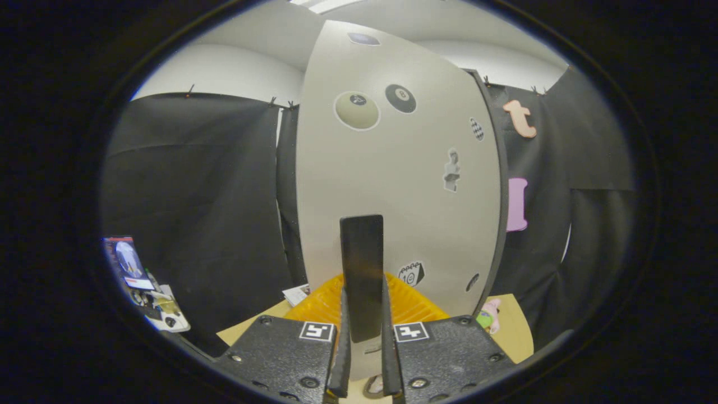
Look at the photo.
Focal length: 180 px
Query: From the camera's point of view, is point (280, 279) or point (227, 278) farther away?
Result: Point (280, 279).
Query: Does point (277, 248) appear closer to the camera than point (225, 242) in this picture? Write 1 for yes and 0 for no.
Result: 0
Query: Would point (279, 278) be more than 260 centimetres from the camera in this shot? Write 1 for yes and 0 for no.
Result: 0
